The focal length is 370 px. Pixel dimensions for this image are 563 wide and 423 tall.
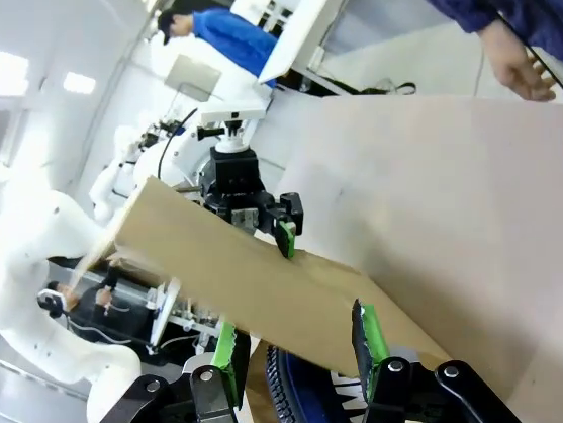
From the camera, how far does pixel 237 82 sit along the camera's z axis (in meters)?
5.52

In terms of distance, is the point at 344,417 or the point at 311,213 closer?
the point at 344,417

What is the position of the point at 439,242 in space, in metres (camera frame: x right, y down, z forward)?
(0.154, 0.030, 0.336)

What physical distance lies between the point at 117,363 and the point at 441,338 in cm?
72.5

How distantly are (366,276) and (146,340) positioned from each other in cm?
230.5

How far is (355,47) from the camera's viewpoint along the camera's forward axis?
3.27 m

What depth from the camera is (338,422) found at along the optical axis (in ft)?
0.80

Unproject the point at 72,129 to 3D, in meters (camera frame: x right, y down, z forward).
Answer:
(-2.712, -1.069, 4.158)

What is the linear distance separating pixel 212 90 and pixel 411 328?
5.73 metres

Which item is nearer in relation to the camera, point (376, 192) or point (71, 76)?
point (376, 192)

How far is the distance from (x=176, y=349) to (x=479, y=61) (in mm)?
2526

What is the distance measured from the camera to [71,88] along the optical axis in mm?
3519

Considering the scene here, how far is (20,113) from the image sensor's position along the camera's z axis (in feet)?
8.38

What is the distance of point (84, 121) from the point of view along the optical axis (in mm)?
4554

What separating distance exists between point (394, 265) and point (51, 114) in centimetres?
398.0

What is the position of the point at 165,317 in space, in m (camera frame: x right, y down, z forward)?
(-0.737, 0.663, 2.183)

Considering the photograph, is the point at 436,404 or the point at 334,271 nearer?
the point at 436,404

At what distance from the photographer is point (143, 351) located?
227.1cm

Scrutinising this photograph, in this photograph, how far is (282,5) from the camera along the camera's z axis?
4.21 m

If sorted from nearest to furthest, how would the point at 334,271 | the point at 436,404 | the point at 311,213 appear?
the point at 436,404
the point at 334,271
the point at 311,213

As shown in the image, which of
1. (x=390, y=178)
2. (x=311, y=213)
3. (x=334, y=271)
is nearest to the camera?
(x=334, y=271)

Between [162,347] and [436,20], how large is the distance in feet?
9.44

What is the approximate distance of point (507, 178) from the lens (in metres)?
0.28
